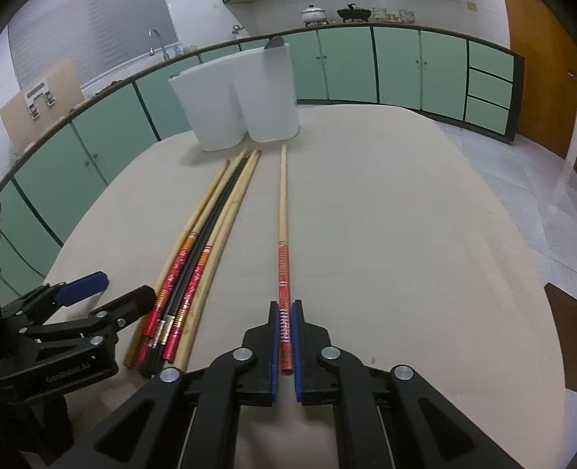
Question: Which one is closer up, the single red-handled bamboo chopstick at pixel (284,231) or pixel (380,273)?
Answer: pixel (380,273)

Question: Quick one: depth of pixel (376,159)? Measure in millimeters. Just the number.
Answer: 217

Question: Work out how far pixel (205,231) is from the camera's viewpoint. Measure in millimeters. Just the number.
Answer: 183

